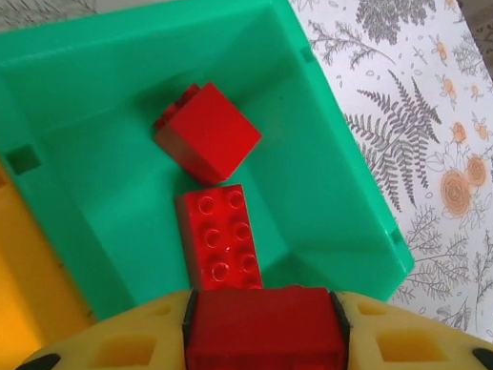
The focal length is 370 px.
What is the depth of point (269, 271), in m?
0.22
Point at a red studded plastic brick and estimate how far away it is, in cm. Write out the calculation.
Pixel: (213, 216)
Opposite edges: (184, 247), (251, 234)
Size in pixels = √((251 − 184)² + (247 − 234)²) = 68 px
Real size ≈ 3.4 cm
Depth = focal length × real size / size in pixels = 370 × 3.4 / 68 = 18.5 cm
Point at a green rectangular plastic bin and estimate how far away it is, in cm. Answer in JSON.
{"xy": [67, 97], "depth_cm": 14.2}
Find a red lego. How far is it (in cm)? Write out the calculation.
Pixel: (202, 131)
Opposite edges: (173, 103), (238, 165)
Size in pixels = √((238 − 173)² + (165 − 103)²) = 90 px
Real size ≈ 4.4 cm
Depth = focal length × real size / size in pixels = 370 × 4.4 / 90 = 18.1 cm
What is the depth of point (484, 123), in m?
0.36
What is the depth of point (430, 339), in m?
0.07
